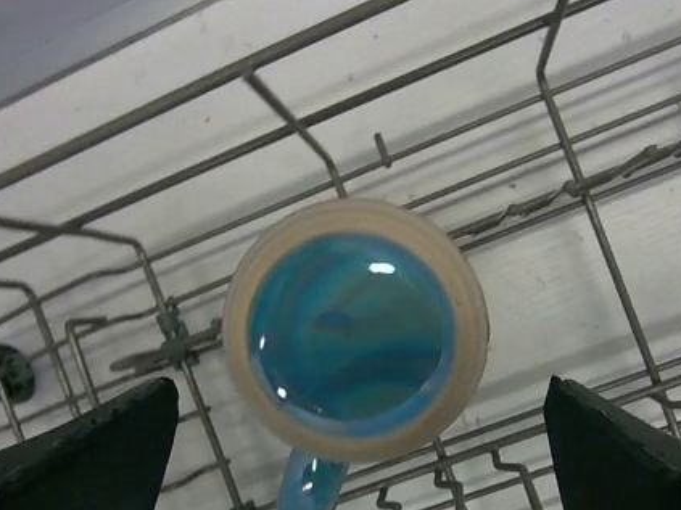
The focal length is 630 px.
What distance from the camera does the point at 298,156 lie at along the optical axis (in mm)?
358

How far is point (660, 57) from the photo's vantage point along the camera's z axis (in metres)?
0.323

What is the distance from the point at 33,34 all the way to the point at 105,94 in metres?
0.055

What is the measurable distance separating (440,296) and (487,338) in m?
0.020

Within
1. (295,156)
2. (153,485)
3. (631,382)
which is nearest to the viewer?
(153,485)

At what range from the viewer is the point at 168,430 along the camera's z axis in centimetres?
14.3

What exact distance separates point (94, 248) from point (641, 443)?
1.133ft

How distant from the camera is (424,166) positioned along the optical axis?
0.344 meters

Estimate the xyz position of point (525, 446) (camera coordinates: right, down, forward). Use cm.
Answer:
(10.0, 10.3, 32.3)

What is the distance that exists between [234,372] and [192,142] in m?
0.207

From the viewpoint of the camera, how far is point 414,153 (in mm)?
346

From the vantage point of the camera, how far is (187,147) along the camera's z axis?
37.2 centimetres

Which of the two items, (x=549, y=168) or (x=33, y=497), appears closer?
(x=33, y=497)

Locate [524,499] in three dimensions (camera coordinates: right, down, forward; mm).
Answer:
(99, 132, 322)

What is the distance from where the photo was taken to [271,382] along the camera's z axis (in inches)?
7.59

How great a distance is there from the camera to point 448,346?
0.603 ft

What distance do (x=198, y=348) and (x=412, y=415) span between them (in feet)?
0.655

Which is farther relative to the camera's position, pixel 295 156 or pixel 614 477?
pixel 295 156

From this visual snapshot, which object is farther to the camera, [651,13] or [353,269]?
[651,13]

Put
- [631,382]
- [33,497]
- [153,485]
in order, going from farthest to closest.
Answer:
[631,382] → [153,485] → [33,497]

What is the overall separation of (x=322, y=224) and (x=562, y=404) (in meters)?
0.090

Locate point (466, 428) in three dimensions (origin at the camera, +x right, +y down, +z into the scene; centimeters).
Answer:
(6.8, 9.4, 33.0)

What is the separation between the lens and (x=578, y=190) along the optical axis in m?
0.285
